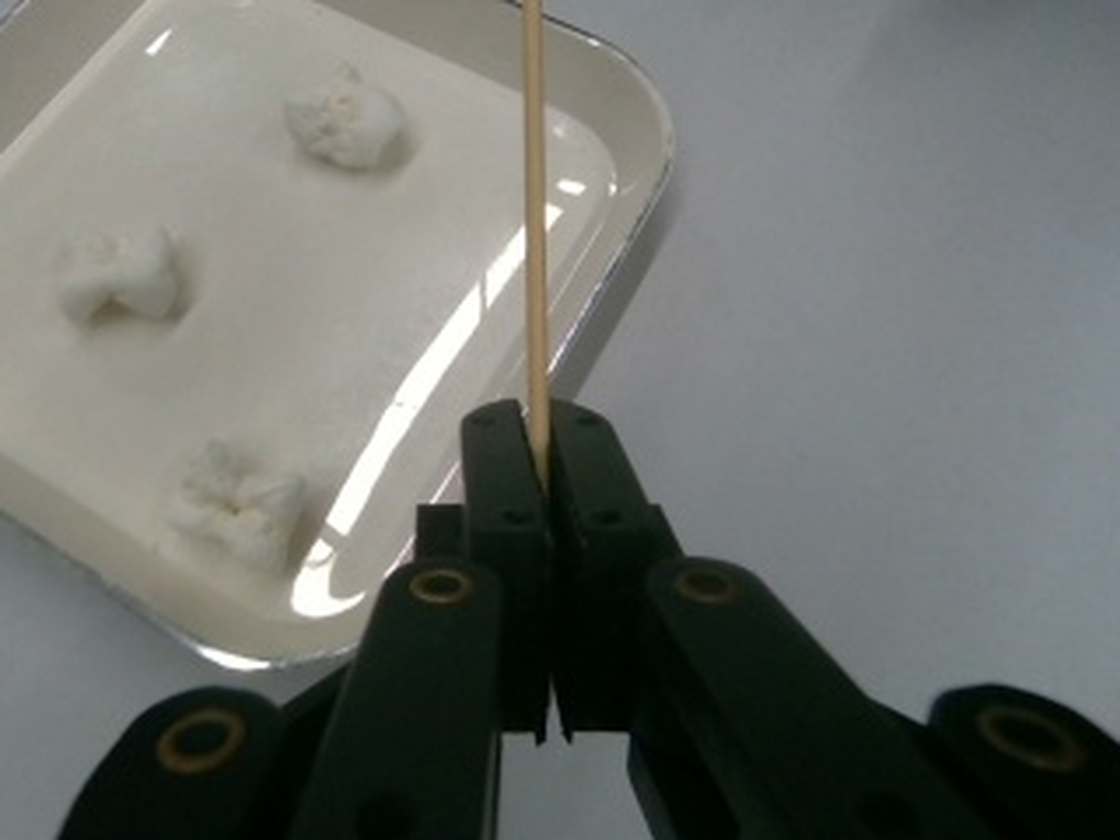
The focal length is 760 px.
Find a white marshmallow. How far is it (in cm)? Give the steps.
Position in the image: (344, 117)
Edge pixels: (307, 91), (385, 150)
Span in pixels = sqrt((385 - 307)^2 + (150 - 91)^2) = 98 px
Physical span: about 2.2 cm
Depth = focal length * physical span / span in pixels = 760 * 2.2 / 98 = 17.1 cm
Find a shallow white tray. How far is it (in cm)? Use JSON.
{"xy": [99, 127], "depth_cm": 18.3}
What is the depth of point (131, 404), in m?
0.16
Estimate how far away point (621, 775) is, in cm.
13.7
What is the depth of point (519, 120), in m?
0.18
